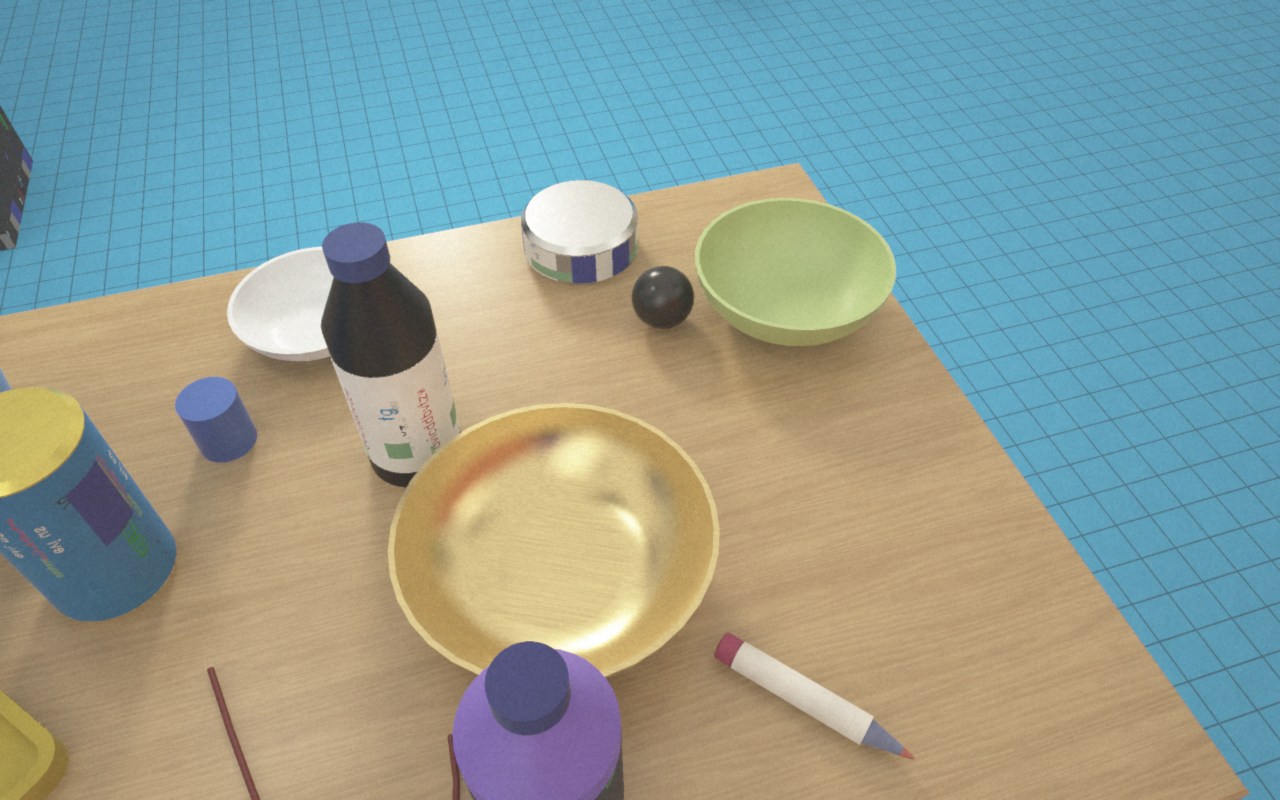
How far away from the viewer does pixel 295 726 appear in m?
0.458

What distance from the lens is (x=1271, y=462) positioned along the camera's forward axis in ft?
4.326

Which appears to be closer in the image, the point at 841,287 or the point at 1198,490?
the point at 841,287

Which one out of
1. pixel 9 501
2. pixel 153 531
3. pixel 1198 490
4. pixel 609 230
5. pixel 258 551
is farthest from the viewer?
pixel 1198 490

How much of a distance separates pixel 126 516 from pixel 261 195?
1412 millimetres

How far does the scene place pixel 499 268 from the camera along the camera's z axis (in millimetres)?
680

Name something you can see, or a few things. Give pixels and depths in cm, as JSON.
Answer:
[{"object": "cylinder", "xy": [216, 419], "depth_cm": 53.8}, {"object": "bowl", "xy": [554, 538], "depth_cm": 52.4}]

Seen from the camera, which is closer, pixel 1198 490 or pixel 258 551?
pixel 258 551

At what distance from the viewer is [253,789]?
0.435 meters

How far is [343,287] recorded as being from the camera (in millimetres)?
453

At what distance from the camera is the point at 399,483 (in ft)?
1.803

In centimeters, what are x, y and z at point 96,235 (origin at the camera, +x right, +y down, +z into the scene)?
(-97.3, -29.4, 165.4)

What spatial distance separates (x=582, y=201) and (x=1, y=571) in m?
0.427

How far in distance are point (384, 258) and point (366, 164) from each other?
1.457 meters

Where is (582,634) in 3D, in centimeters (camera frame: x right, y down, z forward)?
(-3.0, 12.3, 48.5)

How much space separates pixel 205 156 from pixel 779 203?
5.015ft

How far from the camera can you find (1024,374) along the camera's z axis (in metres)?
1.430

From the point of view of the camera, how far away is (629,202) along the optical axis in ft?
2.212
